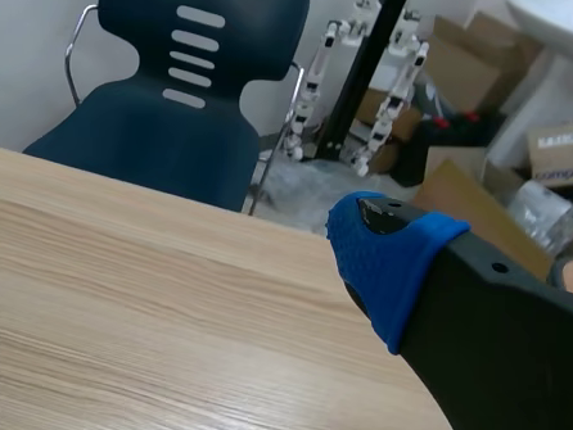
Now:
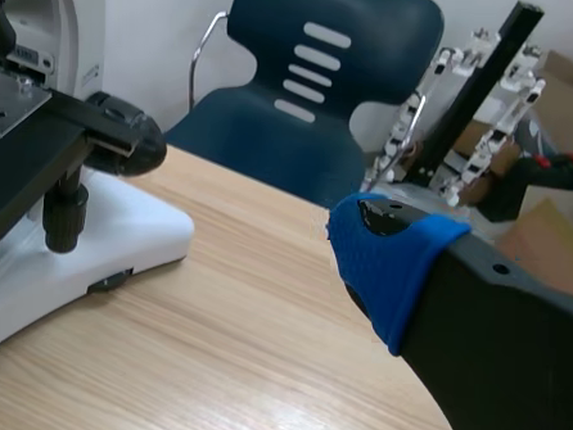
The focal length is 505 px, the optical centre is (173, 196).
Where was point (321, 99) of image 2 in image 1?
[208, 83]
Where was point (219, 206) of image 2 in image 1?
[31, 202]
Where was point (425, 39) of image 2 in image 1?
[294, 10]
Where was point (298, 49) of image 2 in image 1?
[176, 34]
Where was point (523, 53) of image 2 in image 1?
[404, 18]
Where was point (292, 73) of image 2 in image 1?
[175, 60]
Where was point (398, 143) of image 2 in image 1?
[303, 120]
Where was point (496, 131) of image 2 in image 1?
[393, 97]
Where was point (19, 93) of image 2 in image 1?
out of view
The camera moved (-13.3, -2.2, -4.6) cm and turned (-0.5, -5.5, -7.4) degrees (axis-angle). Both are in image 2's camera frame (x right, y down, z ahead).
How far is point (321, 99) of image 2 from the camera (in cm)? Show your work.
In image 1: (208, 83)
Lens distortion: small
Without the rotation = (208, 83) rotated by (0.5, 5.5, 7.4) degrees = (272, 86)
Disparity in x = 272 - 321 = -49 px
Pixels from centre = 272 - 173 = 99 px
Depth = (focal length · move right - pixels from centre · move ahead) / disparity = (505 · (-13.3) - 99 · (-4.6)) / (-49) = (-6716.5 - (-455.4)) / (-49) = -6261.1 / (-49) = 127.8 cm
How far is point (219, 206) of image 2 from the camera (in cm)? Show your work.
In image 1: (31, 202)
Lens distortion: small
Without the rotation = (31, 202) rotated by (0.5, 5.5, 7.4) degrees = (83, 183)
Disparity in x = 83 - 219 = -136 px
Pixels from centre = 83 - 173 = -90 px
Depth = (focal length · move right - pixels from centre · move ahead) / disparity = (505 · (-13.3) - (-90) · (-4.6)) / (-136) = (-6716.5 - 414) / (-136) = -7130.5 / (-136) = 52.4 cm
